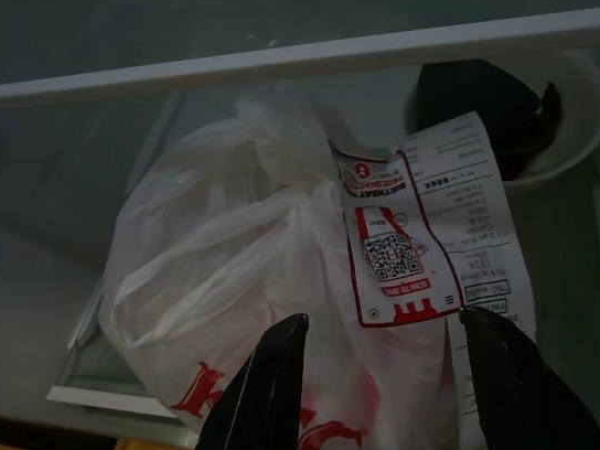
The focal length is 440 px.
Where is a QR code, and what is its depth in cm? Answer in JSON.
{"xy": [394, 259], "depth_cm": 23.2}
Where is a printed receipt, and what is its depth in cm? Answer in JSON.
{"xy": [432, 239], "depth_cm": 24.3}
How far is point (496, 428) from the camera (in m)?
0.087
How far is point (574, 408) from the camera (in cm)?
7.4
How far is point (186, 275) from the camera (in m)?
0.231
